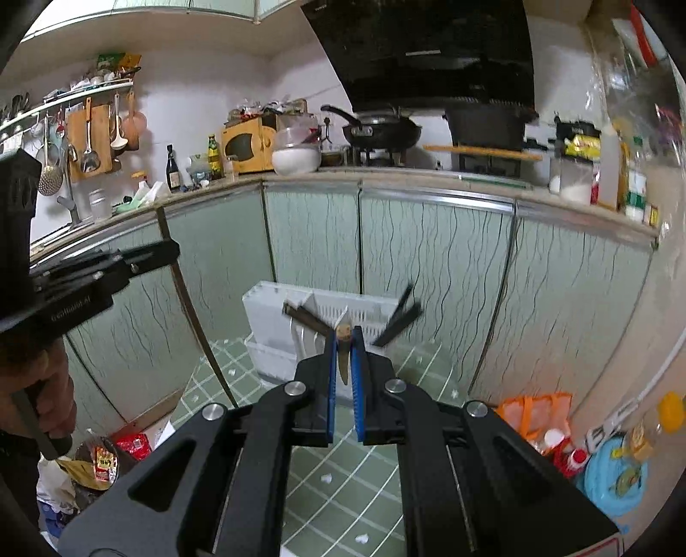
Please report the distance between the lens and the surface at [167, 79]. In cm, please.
approx. 87.9 centimeters
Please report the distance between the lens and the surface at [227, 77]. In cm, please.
approx. 116.4 centimeters
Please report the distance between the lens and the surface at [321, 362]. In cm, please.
approx. 9.8 centimeters
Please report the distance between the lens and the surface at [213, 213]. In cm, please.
approx. 85.0 centimeters
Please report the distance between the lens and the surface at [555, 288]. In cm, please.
approx. 49.7 centimeters
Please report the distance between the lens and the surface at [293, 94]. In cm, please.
approx. 137.2 centimeters
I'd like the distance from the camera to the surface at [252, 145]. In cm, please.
approx. 114.9 centimeters
